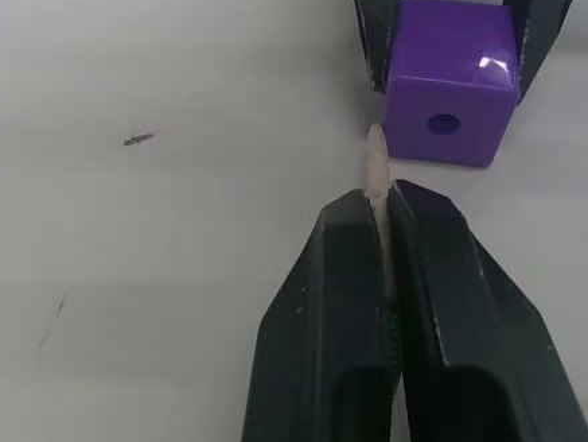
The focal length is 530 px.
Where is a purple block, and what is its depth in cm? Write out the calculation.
Location: (450, 78)
Opposite edges: (389, 74), (519, 89)
Size in the image = sqrt((519 - 389)^2 + (89 - 74)^2) = 131 px
Actual size ≈ 2.8 cm
Distance from the camera = focal length * actual size / size in the image = 530 * 2.8 / 131 = 11.3 cm
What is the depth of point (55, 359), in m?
0.102
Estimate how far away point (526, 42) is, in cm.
12.0
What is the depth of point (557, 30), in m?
0.119
